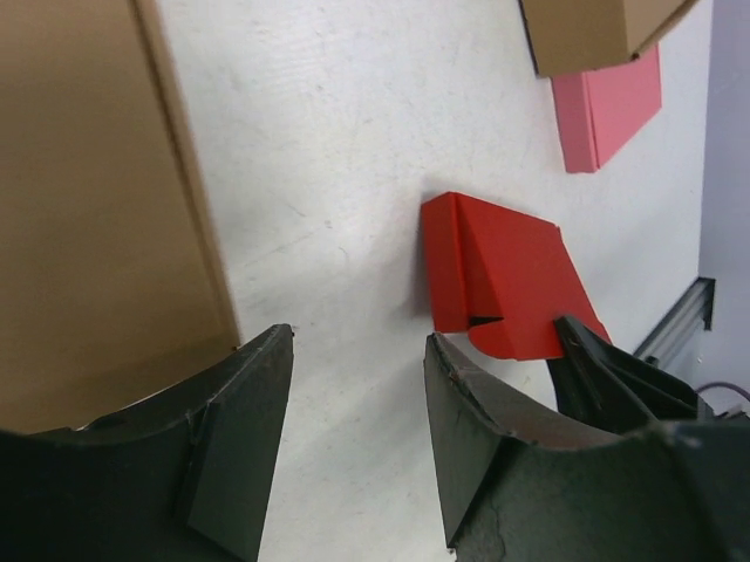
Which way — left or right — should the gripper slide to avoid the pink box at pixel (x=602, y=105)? left
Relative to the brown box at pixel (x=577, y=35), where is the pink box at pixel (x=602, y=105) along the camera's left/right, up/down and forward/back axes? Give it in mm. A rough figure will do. 43 millimeters right; 25 millimeters down; 53 millimeters forward
